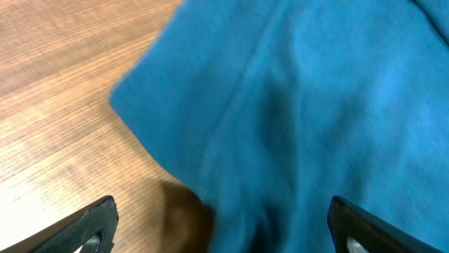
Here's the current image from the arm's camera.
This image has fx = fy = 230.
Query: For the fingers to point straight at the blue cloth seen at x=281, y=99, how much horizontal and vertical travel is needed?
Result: Right 38mm; up 22mm.
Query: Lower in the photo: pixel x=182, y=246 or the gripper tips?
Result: Pixel x=182, y=246.
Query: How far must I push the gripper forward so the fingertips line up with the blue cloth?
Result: 73mm.
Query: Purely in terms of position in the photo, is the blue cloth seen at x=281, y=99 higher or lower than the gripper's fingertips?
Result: Higher.
